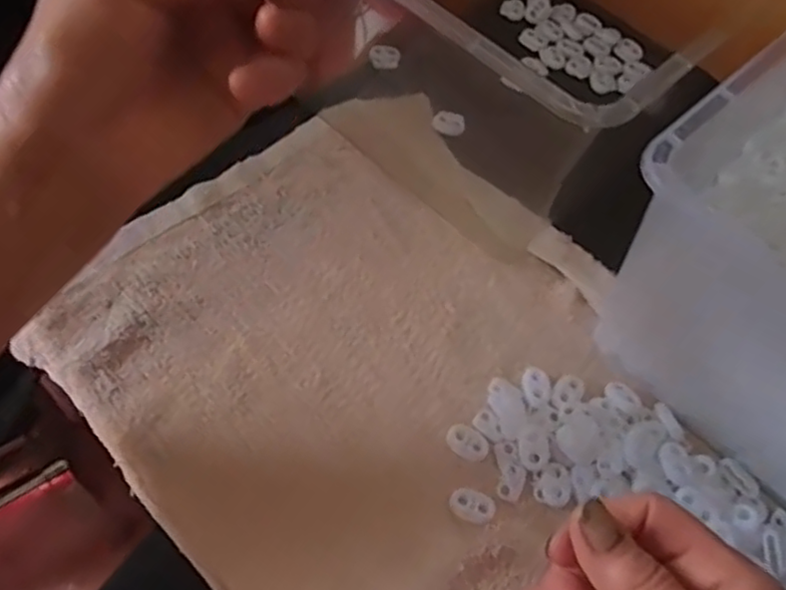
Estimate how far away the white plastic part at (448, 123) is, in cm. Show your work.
Endpoints: (431, 123), (465, 123)
Physical size ≈ 2.3 cm
Apparent size = 465 − 431 = 34 px
Focal length ≈ 670 px
Distance from the camera = focal length × physical size ÷ apparent size = 670 × 2.3 ÷ 34 = 45.3 cm
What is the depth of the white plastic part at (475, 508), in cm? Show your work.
Endpoints: (449, 497), (494, 514)
Physical size ≈ 2.3 cm
Apparent size = √((494 − 449)² + (514 − 497)²) = 48 px
Distance from the camera = focal length × physical size ÷ apparent size = 670 × 2.3 ÷ 48 = 32.1 cm
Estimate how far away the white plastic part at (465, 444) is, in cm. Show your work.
Endpoints: (448, 430), (486, 456)
Physical size ≈ 2.4 cm
Apparent size = √((486 − 448)² + (456 − 430)²) = 46 px
Distance from the camera = focal length × physical size ÷ apparent size = 670 × 2.4 ÷ 46 = 35.0 cm
